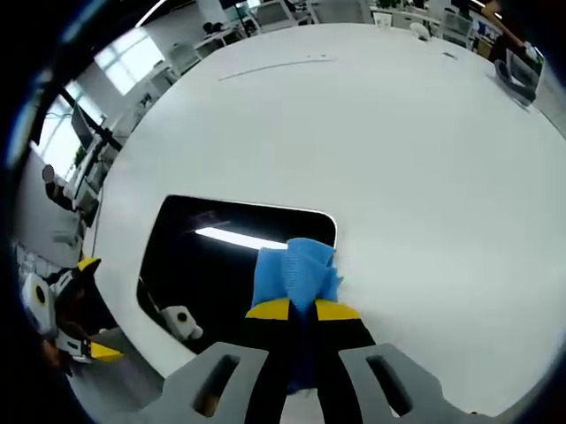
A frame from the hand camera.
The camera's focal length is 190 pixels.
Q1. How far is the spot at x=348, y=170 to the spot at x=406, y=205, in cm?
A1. roughly 6.2cm

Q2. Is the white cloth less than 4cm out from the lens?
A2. no white cloth in this image

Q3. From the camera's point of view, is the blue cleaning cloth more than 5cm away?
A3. yes

